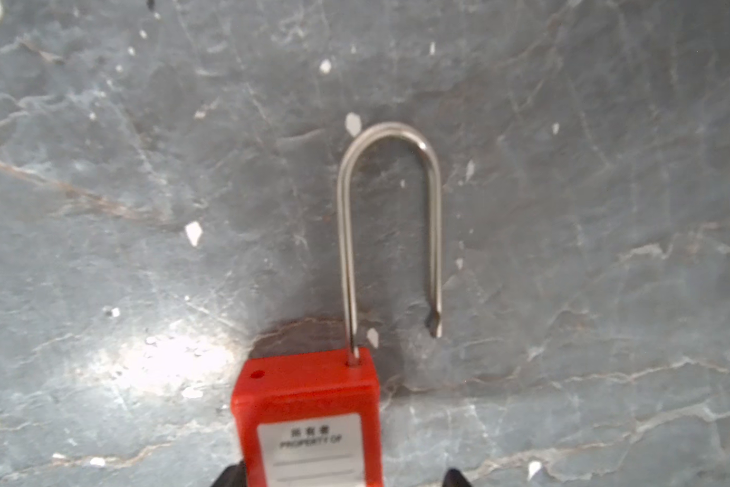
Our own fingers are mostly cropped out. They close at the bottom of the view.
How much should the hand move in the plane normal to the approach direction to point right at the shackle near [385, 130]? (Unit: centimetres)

1.2 centimetres right, 7.8 centimetres up

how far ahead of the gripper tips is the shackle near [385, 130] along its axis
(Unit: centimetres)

About 3.8 centimetres

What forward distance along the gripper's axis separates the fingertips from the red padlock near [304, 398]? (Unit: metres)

About 0.007 metres

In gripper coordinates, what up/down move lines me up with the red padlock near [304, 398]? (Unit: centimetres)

2.2 centimetres up

